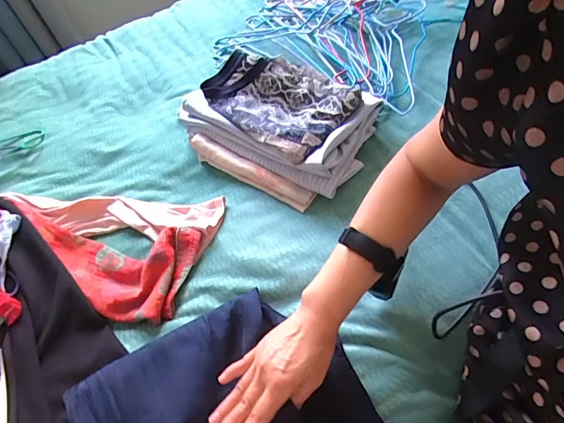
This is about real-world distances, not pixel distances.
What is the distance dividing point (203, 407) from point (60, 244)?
1.243ft

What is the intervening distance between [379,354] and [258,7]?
0.892 metres

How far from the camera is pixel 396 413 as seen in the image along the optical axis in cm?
43.4

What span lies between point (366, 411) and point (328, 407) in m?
0.039

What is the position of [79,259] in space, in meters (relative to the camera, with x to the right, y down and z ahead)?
(-0.318, 0.076, 0.620)

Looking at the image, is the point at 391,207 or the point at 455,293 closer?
the point at 391,207

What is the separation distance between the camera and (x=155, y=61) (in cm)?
94.6

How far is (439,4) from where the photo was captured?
0.865m

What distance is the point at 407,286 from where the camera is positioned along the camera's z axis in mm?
519

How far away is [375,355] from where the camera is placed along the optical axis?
18.65 inches

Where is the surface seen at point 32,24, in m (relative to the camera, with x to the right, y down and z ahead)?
(-0.840, -0.631, 1.328)

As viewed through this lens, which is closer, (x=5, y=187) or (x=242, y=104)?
(x=242, y=104)

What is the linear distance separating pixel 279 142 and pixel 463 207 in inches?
11.19

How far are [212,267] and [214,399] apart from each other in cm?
18.4

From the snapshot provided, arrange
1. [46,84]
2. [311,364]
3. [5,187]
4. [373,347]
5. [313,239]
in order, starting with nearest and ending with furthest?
[311,364] → [373,347] → [313,239] → [5,187] → [46,84]

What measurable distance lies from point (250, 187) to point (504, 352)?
1.389 feet

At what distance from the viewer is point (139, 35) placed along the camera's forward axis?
1.066 metres

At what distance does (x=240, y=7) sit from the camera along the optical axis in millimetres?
1054

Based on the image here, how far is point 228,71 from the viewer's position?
2.273 feet

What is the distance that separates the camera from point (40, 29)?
1.352m

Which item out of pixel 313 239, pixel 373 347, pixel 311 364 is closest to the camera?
pixel 311 364

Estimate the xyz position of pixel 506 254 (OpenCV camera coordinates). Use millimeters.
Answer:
(208, 39, 364)

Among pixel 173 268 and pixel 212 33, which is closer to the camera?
pixel 173 268
